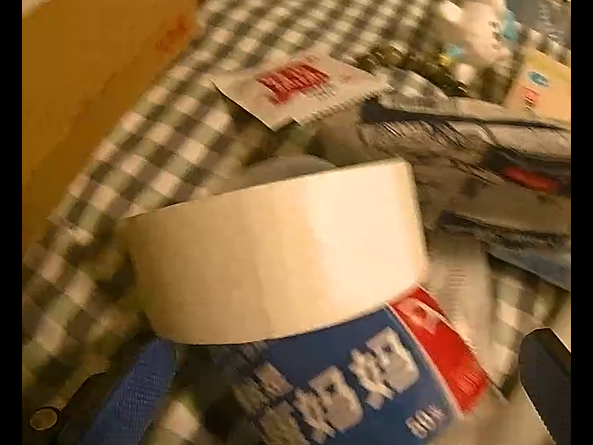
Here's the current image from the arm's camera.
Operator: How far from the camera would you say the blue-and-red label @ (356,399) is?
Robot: ~7.9cm
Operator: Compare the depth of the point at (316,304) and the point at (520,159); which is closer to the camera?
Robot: The point at (316,304)
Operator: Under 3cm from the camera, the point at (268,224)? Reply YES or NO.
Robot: NO
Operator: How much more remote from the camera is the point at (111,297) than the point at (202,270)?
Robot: ~4.8cm
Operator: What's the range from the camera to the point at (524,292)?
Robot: ~16.0cm
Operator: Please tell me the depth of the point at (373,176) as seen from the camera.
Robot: ~8.9cm
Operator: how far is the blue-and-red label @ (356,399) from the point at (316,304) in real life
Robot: ~2.1cm
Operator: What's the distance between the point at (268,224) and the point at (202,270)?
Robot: ~1.6cm
